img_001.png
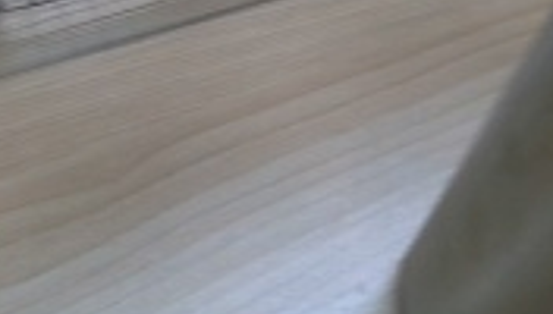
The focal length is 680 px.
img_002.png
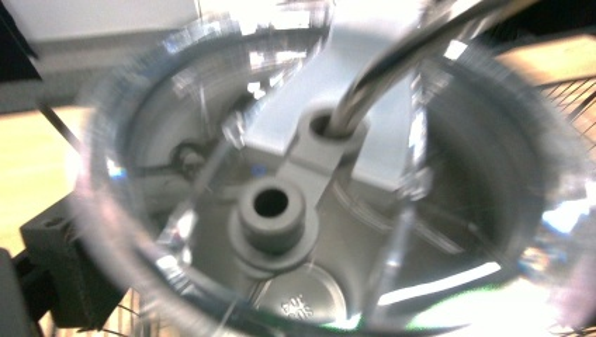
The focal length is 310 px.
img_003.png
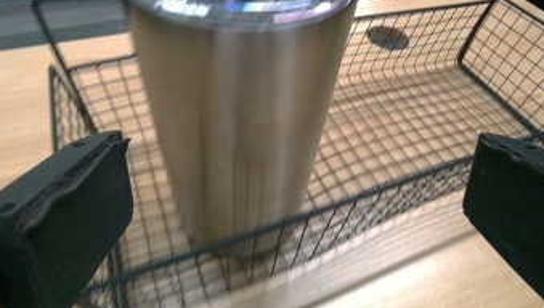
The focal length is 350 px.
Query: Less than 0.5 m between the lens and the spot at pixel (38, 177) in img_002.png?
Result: Yes
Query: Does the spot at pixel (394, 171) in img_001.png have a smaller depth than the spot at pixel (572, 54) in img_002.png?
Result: Yes
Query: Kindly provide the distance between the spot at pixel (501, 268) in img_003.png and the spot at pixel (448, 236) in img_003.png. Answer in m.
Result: 0.036
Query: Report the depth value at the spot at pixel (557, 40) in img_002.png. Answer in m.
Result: 0.373
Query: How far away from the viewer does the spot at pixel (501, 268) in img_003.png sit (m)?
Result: 0.226
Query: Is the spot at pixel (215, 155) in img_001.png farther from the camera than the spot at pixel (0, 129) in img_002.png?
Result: No
